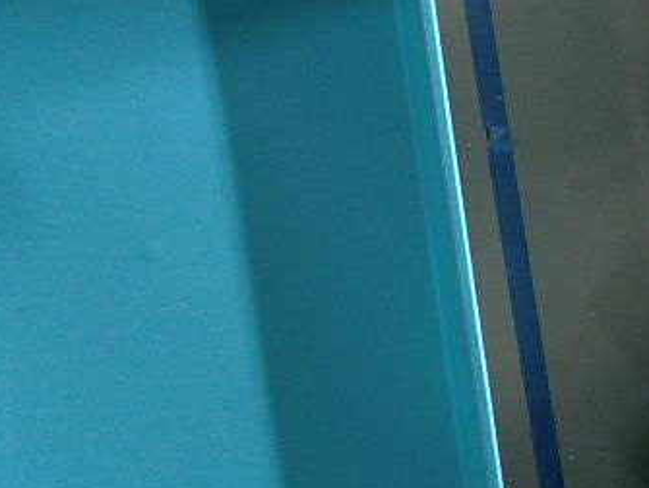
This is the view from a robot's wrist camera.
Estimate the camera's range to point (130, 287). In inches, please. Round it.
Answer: 14 inches
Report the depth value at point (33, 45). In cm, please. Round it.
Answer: 36 centimetres
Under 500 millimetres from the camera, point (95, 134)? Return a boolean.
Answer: true
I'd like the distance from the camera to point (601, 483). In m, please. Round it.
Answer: 0.36 metres
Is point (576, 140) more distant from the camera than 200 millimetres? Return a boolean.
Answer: true
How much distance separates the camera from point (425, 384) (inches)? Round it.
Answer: 14 inches
